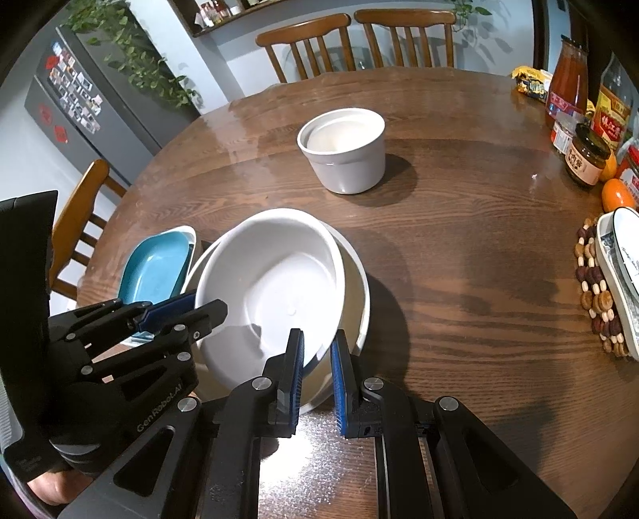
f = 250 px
Question: Work out which of the surface at (126, 319) and the surface at (425, 224) is closer to the camera.
Answer: The surface at (126, 319)

Question: Estimate the camera's range to the surface at (159, 250). Report lengths in centimeters. Round it.
Answer: 26 cm

Question: Less than 7 cm from the camera: is that where the surface at (517, 220) is?
Answer: Nope

Question: The surface at (382, 149) closer than 30 cm to the lens?
Answer: Yep

Question: What's the depth to the surface at (371, 306) in centimeters? Round it.
Answer: 18 cm

Question: I want to know how far the surface at (452, 456) is from the camera. Report lengths in centimeters. Round it.
Answer: 4 cm

